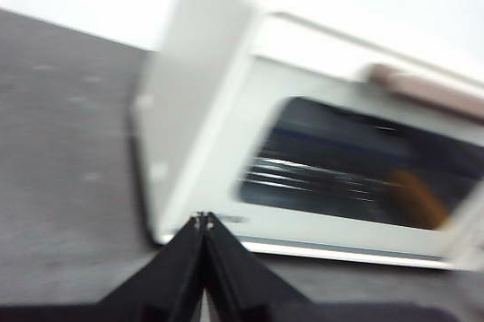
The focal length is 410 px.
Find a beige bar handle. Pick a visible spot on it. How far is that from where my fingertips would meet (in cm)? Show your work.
Where the fingertips would meet: at (206, 242), depth ≈ 12.3 cm
Beige bar handle: at (418, 89), depth ≈ 24.8 cm
Forward = object depth - fingertip depth = 24.8 - 12.3 = 12.5 cm
Right of the fingertips ≈ 12.9 cm
Down from the fingertips ≈ -6.3 cm
Distance = √(forward² + right² + down²) = √(12.5² + 12.9² + (-6.3)²) = 19.0 cm
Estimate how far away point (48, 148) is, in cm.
38.6
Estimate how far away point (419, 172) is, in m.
0.336
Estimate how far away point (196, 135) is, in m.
0.254
